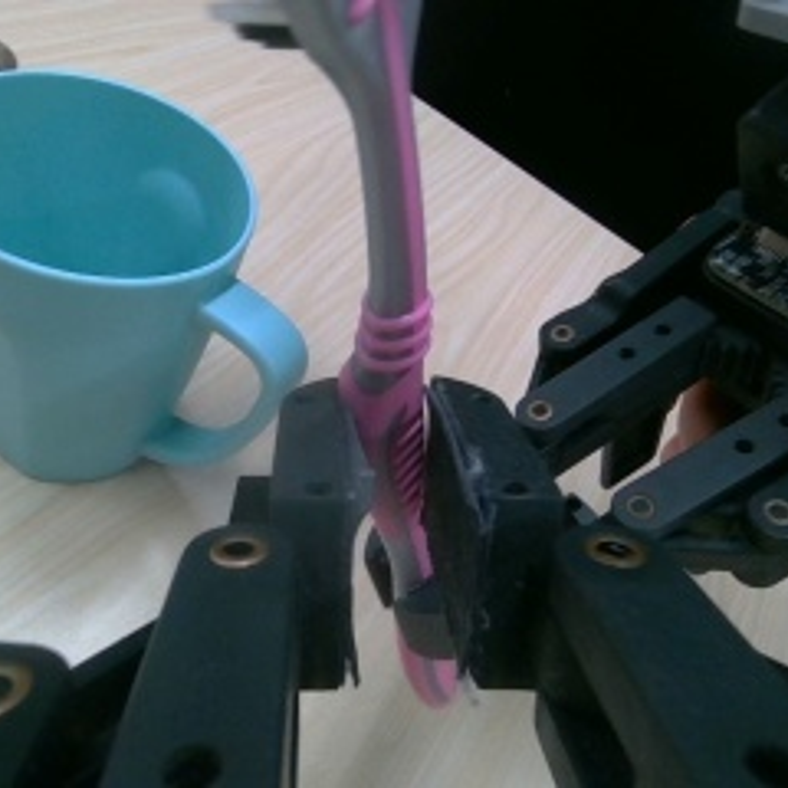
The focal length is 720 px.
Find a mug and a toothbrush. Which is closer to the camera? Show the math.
Mug: pixel (83, 192), depth ≈ 22.9 cm
Toothbrush: pixel (382, 402), depth ≈ 8.8 cm
Comparison: 8.8 < 22.9
Closer: toothbrush
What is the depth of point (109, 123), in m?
0.22
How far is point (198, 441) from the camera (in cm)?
22.8
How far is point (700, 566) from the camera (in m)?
0.13
